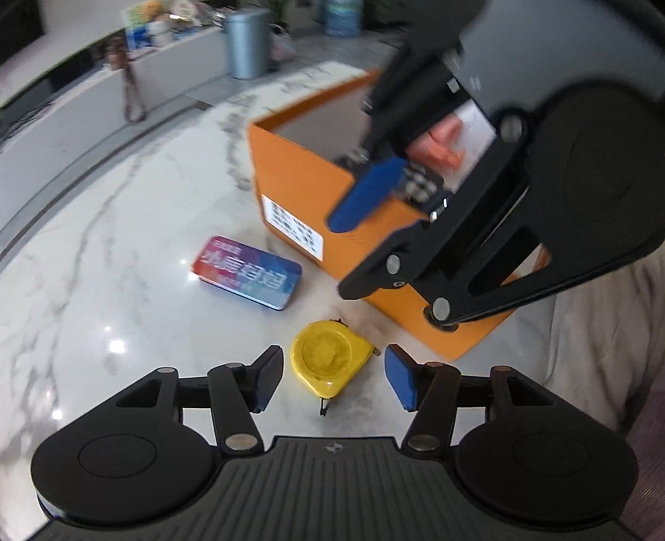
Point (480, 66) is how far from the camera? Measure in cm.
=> 7.4cm.
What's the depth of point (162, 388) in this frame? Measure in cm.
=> 7.8cm.
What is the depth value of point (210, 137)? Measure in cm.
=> 38.8cm.
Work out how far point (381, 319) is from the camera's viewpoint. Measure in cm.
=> 25.3cm.
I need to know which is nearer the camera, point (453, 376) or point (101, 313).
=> Point (453, 376).
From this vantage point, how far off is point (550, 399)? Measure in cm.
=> 6.6cm.
